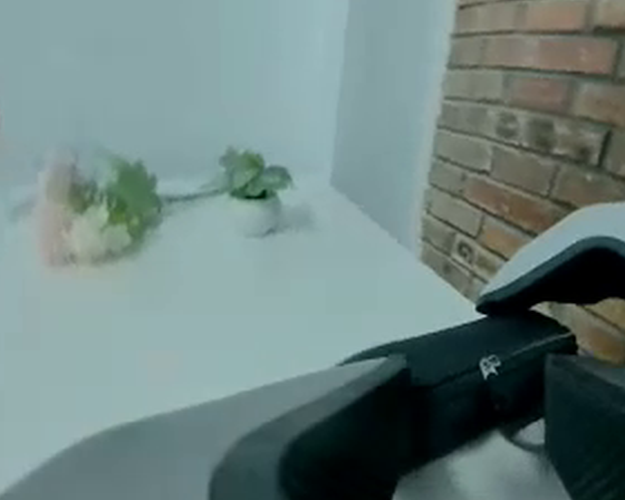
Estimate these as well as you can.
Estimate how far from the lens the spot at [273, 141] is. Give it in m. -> Roughly 0.680 m.
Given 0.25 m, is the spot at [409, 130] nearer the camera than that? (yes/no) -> no
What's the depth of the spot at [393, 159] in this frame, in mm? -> About 617 mm from the camera.
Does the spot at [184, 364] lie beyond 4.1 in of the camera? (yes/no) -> yes
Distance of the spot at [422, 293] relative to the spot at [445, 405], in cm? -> roughly 18.0 cm
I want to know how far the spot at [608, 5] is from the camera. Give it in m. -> That's 0.223 m.
